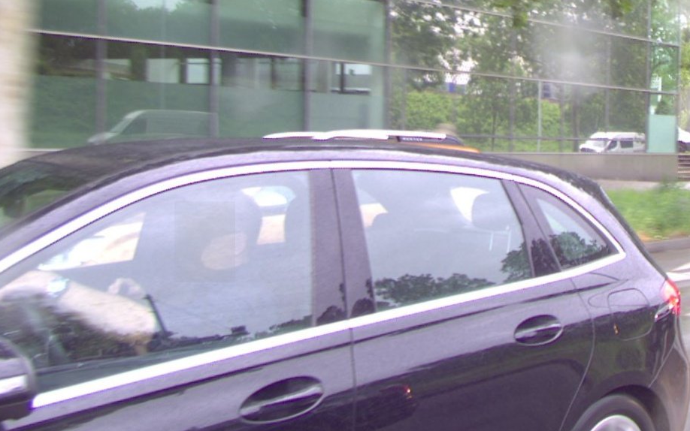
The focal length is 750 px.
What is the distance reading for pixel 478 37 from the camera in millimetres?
37417

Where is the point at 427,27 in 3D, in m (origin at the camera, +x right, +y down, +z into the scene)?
(3.70, -8.11, 32.66)

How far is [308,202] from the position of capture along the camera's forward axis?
7.78ft

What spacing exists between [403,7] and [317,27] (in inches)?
205

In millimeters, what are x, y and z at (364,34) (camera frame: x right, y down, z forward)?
(877, -7455, 31530)

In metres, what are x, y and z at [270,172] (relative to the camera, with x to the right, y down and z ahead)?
(-0.20, -0.12, 2.11)

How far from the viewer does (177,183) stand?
2047mm

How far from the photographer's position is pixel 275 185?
80.3 inches

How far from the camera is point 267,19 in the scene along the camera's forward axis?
29978 mm

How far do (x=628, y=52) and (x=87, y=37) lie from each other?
29.4 meters

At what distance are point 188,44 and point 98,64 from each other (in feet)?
6.88

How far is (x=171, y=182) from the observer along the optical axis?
2.06m

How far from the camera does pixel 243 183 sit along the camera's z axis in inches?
79.9

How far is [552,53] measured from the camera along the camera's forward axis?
3333cm

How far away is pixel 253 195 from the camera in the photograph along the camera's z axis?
2.06m

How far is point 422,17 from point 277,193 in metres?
31.5
